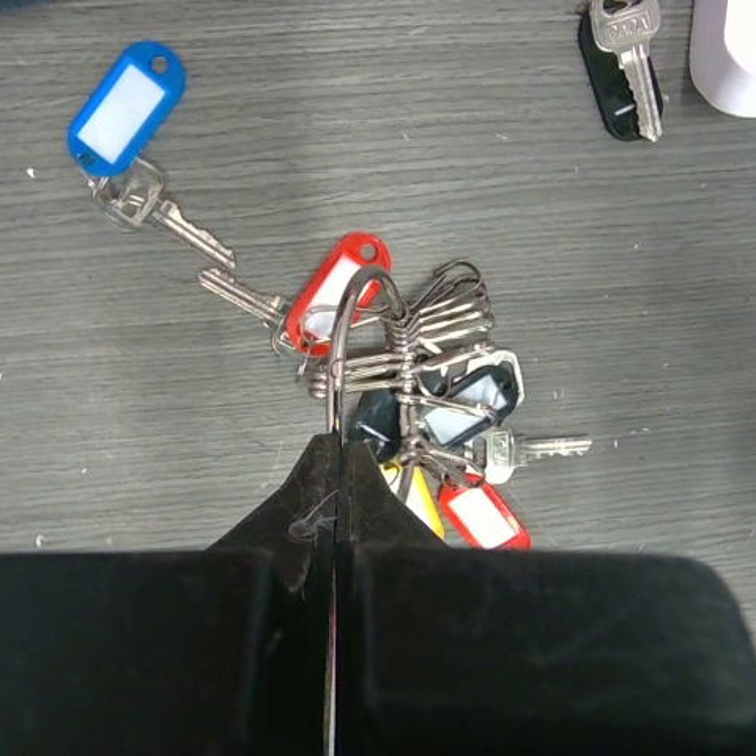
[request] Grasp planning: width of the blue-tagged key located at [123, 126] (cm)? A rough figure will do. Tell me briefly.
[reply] 2 cm wide.
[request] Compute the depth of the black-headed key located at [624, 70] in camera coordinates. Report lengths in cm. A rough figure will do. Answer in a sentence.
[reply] That's 21 cm.
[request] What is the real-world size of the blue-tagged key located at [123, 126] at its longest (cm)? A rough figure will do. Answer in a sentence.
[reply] I'd put the blue-tagged key located at [123, 126] at 5 cm.
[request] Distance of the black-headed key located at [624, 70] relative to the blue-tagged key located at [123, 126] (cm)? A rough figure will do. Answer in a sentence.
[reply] I'd say 17 cm.
